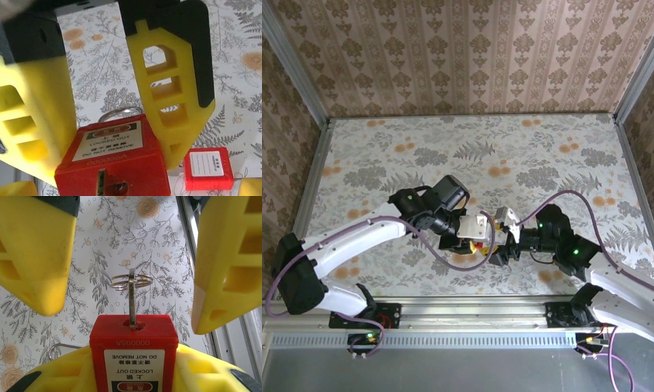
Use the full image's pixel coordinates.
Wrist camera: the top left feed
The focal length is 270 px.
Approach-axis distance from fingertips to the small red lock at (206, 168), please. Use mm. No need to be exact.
132 mm ahead.

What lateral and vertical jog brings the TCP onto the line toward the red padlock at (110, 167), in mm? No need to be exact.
10 mm left and 11 mm up in the tool frame.

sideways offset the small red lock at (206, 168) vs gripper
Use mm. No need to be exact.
Probably 70 mm right.

